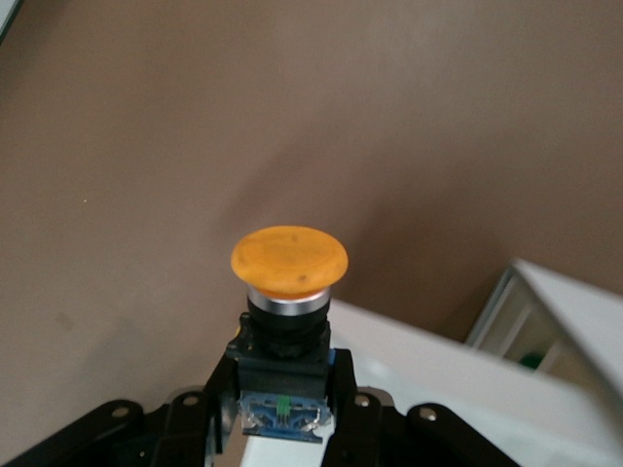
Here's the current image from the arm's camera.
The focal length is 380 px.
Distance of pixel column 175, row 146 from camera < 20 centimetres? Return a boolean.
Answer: False
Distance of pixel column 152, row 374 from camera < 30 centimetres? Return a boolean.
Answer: False
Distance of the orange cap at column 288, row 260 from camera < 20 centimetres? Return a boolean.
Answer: True
